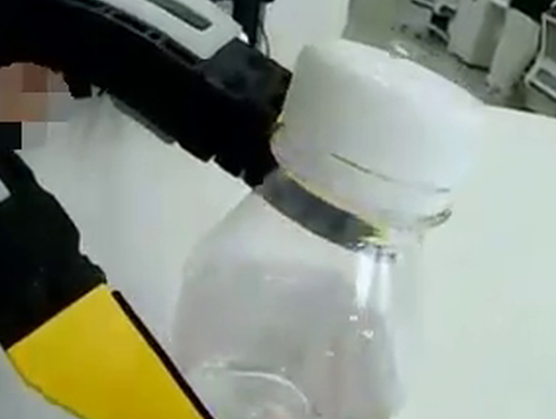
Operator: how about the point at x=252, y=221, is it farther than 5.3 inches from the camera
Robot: no
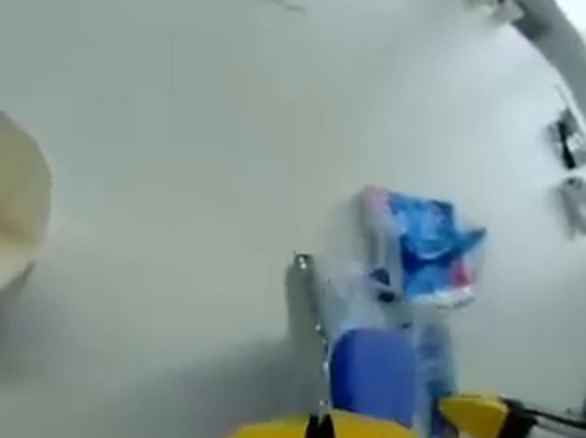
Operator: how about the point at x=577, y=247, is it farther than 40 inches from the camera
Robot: no
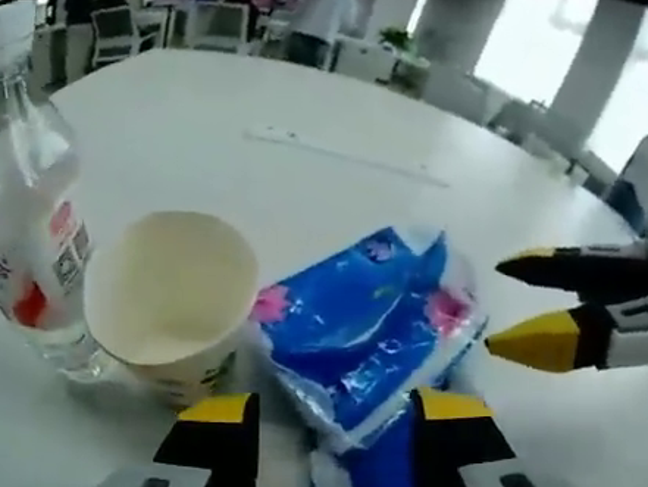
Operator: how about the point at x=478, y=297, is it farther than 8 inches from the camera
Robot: yes
